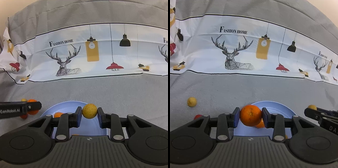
Is the distance from the camera to the orange near (57,114) smaller than the distance from the camera to the small yellow-brown fruit near (89,110)? (Y/N) Answer: N.
From the camera's point of view, how much farther is the spot at (48,19) than the spot at (159,97)? Answer: Looks like 13.8 centimetres.
depth from camera for the spot at (137,100) Answer: Its depth is about 27.3 centimetres.
quick check: the spot at (99,134) or the spot at (69,44) closer to cam? Answer: Pretty sure it's the spot at (99,134).
Along the viewing direction, how far away is the spot at (167,89)? Answer: It's about 27.0 centimetres away.
